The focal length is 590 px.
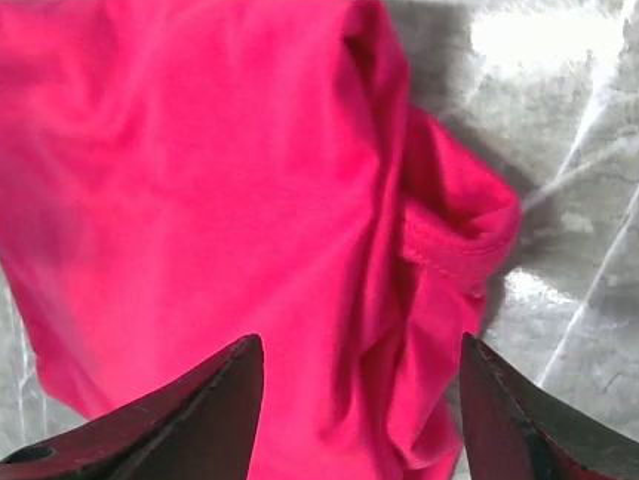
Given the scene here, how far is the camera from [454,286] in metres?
0.164

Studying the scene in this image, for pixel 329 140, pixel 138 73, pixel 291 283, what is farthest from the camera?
pixel 138 73

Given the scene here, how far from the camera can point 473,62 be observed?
6.44 inches

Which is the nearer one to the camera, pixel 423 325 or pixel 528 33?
pixel 528 33

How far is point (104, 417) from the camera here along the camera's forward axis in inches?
3.71

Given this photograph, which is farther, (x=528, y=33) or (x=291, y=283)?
(x=291, y=283)

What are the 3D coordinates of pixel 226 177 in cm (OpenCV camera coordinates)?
(-3.2, -2.2, 20.9)

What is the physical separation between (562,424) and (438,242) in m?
0.077

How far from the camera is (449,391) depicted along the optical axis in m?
0.194

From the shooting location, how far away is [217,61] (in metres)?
0.200

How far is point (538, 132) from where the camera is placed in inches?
6.15

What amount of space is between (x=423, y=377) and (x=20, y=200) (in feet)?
0.679

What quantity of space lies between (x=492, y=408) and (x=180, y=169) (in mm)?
156

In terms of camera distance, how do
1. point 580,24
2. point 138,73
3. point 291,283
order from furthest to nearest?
point 138,73 → point 291,283 → point 580,24

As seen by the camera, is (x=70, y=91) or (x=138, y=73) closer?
(x=138, y=73)

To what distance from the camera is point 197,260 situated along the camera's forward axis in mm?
221

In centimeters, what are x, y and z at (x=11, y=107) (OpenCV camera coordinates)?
(-13.2, -5.7, 26.8)

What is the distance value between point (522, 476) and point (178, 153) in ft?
0.573

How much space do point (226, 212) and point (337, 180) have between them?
54mm

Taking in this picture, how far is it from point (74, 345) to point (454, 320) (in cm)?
19.8

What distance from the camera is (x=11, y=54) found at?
0.827ft

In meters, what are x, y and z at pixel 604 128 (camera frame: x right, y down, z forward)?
(0.073, -0.029, 0.146)

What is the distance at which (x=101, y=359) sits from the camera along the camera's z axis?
26.8 cm
